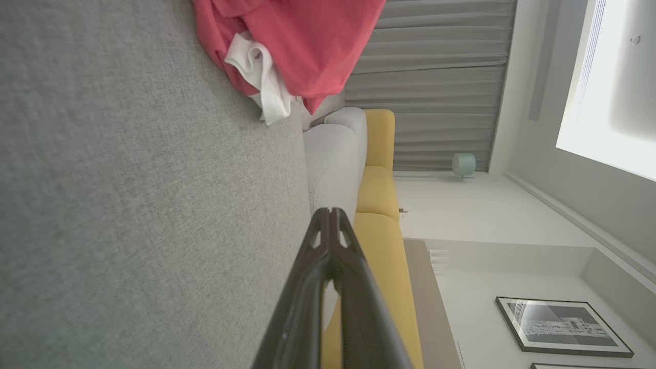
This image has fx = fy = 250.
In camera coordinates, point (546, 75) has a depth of 8 ft.
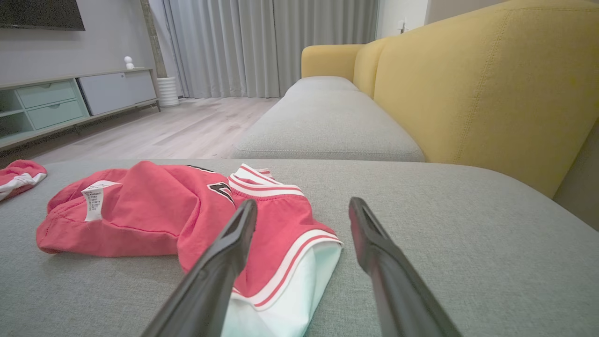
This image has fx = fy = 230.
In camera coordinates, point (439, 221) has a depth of 1 ft.
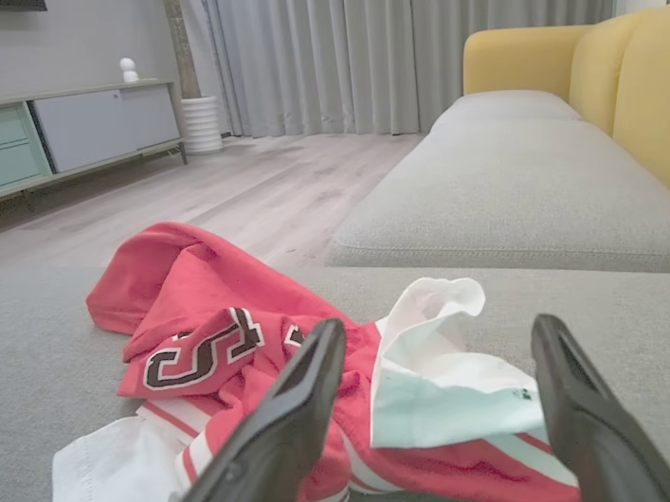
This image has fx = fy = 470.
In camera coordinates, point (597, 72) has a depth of 5 ft.
